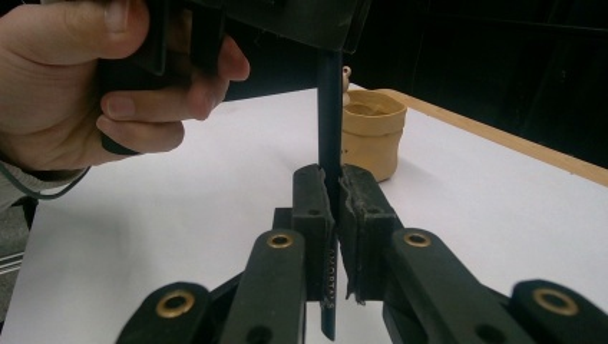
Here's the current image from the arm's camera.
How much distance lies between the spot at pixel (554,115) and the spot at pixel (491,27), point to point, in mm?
Just about 591 mm.

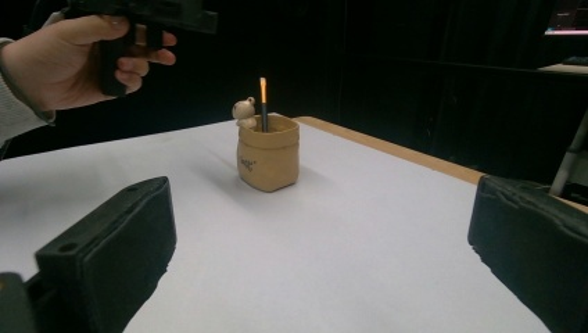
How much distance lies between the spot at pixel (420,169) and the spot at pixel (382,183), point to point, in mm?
Just about 84 mm.

